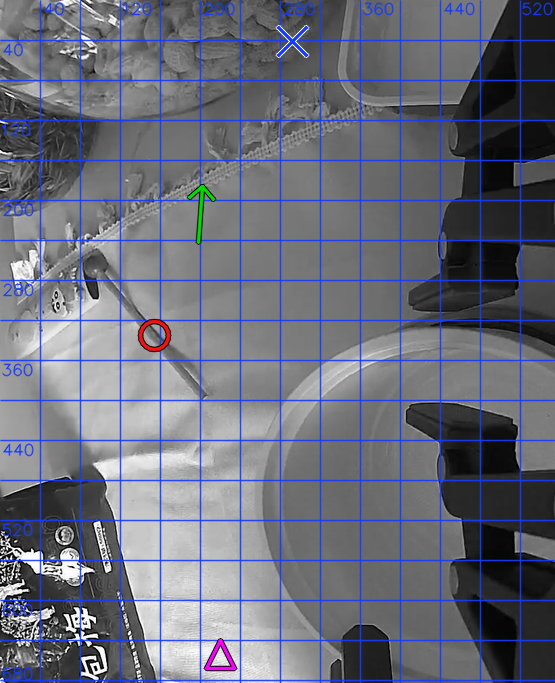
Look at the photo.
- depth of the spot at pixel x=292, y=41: 0.279 m
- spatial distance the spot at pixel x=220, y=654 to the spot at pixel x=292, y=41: 0.471 m
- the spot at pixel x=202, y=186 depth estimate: 0.351 m
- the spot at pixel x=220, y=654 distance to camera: 0.371 m
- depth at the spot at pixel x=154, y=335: 0.379 m
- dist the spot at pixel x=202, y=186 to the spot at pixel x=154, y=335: 0.117 m
